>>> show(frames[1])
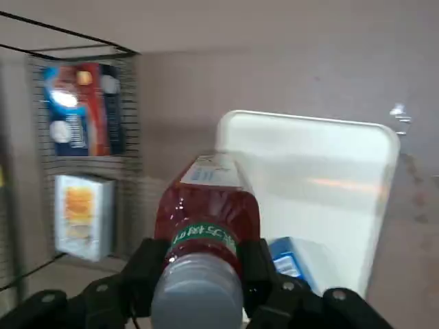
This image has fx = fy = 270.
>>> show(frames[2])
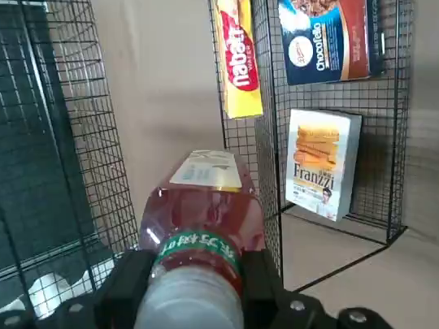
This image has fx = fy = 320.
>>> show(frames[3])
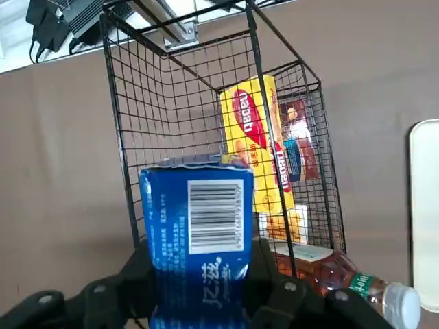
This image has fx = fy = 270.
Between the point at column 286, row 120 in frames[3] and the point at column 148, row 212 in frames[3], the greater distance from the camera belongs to the point at column 286, row 120 in frames[3].
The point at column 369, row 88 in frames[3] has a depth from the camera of 53.1cm.
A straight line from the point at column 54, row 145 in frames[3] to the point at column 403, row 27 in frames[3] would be 86.7cm long.
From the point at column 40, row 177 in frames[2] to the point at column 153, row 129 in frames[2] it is 90.8cm.
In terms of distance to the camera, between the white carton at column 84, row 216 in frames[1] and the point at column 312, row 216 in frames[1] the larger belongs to the white carton at column 84, row 216 in frames[1].
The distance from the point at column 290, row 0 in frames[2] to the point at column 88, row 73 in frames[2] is 96.4cm.
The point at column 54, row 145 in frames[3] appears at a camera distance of 72.4cm.
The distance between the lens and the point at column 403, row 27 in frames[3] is 51.0cm.
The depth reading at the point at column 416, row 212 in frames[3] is 52.3cm.
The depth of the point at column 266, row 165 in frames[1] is 43.7cm.
